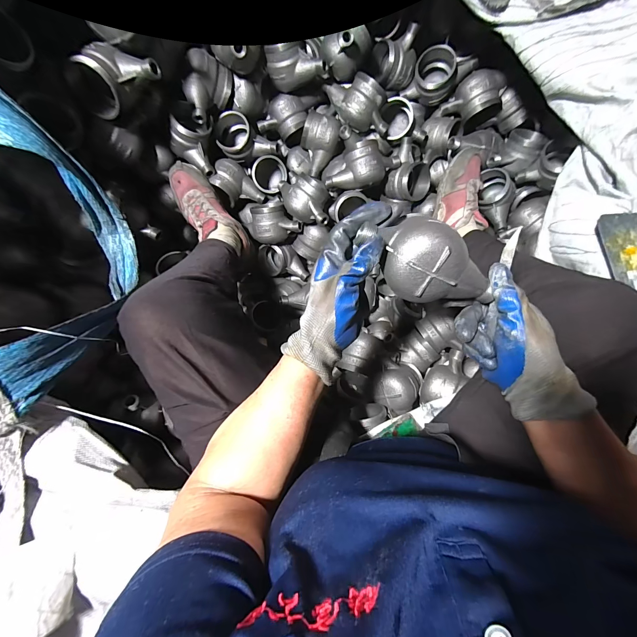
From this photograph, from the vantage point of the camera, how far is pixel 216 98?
562mm

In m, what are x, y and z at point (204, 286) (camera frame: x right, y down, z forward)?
(-0.132, -0.038, 0.340)

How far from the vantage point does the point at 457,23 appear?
1.938ft

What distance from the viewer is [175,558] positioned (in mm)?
184

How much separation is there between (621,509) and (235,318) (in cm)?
39.4

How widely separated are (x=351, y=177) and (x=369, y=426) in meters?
0.493

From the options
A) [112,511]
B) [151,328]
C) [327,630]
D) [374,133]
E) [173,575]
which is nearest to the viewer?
[327,630]

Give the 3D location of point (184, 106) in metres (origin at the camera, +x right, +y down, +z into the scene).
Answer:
(-0.256, -0.405, 0.560)

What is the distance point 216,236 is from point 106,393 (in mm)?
346

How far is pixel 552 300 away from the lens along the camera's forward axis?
381mm

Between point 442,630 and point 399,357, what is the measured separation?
45.9 cm

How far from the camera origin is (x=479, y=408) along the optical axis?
0.394 m

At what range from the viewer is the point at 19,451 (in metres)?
0.331

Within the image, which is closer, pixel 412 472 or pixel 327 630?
pixel 327 630

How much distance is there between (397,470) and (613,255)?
1.395 ft

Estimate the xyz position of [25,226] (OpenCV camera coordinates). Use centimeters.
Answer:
(-45.8, -14.5, 45.8)

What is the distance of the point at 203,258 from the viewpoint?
1.494 ft

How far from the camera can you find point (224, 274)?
17.22 inches

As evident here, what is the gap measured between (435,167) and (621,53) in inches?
13.86

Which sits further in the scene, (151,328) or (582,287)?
(582,287)

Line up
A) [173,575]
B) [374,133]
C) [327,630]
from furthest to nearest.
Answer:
[374,133] → [173,575] → [327,630]

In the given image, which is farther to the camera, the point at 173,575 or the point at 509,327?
the point at 509,327

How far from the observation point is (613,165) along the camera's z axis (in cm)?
41.8
